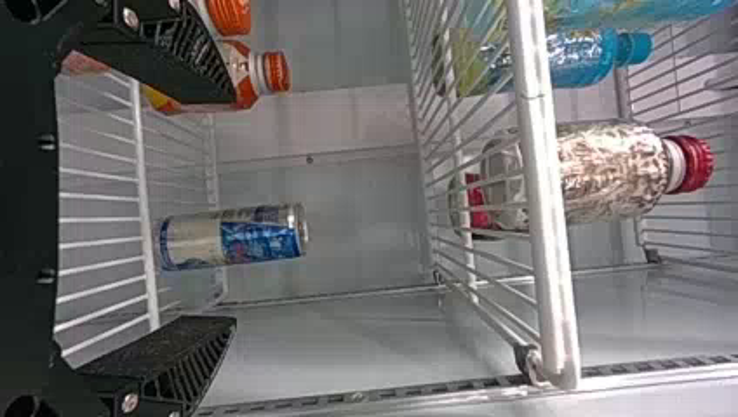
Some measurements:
For my depth test, please say which of the spot at pixel <573, 324> and the spot at pixel <411, 322> is the farther object. Answer: the spot at pixel <411, 322>
What's the range from the camera to the spot at pixel <303, 117>? Answer: 50.3 cm
Depth reading at the spot at pixel <6, 145>? Answer: 6.8 cm
Is it the case that the spot at pixel <474, 19> is closer to the camera than the spot at pixel <394, 68>? Answer yes or no. Answer: yes
What depth would a depth sensor at the camera report for the spot at pixel <709, 98>? Answer: 49.8 cm
